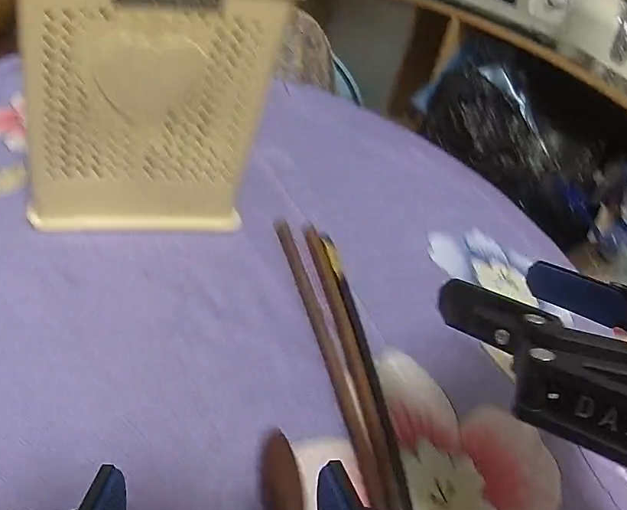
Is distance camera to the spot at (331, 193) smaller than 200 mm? No.
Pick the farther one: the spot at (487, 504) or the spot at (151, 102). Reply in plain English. Of the spot at (487, 504) and the spot at (151, 102), the one sitting further away is the spot at (151, 102).
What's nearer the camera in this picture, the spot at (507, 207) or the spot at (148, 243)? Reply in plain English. Of the spot at (507, 207) and the spot at (148, 243), the one in front from the camera's view is the spot at (148, 243).
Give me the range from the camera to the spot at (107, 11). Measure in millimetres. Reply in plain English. The estimated depth of the spot at (107, 11) from the camera is 186 mm.
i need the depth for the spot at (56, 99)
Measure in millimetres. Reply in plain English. From the viewpoint of this photo, the spot at (56, 99) is 204 mm away.
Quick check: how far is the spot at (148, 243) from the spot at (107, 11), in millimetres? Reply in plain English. As the crow flies, the spot at (148, 243) to the spot at (107, 11) is 135 mm.
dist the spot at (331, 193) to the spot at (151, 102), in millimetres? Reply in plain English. The estimated distance from the spot at (151, 102) to the spot at (331, 193) is 184 mm.
